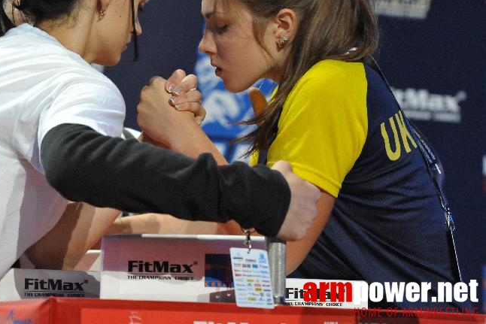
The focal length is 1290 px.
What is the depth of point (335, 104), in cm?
185.6
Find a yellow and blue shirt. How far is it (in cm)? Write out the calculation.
Location: (364, 180)
Opposite edges: (314, 65), (416, 306)
Size in the image = √((416 - 314)² + (306 - 65)²) = 262 px
True size ≈ 38.4 cm
Distance = focal length · true size / size in the image = 1290 · 38.4 / 262 = 189.1 cm
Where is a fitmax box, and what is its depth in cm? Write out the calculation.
Location: (168, 266)
Opposite edges: (100, 272), (264, 248)
Size in the image = √((264 - 100)² + (272 - 248)²) = 166 px
True size ≈ 21.2 cm
Distance = focal length · true size / size in the image = 1290 · 21.2 / 166 = 164.7 cm
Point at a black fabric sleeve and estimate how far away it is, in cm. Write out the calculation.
Location: (161, 180)
Opposite edges: (41, 155), (287, 207)
Size in the image = √((287 - 41)² + (207 - 155)²) = 251 px
True size ≈ 29.1 cm
Distance = focal length · true size / size in the image = 1290 · 29.1 / 251 = 149.6 cm
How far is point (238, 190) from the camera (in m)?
1.487
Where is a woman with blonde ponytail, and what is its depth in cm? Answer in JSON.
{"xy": [317, 107], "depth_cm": 186.1}
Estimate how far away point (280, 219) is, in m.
1.511
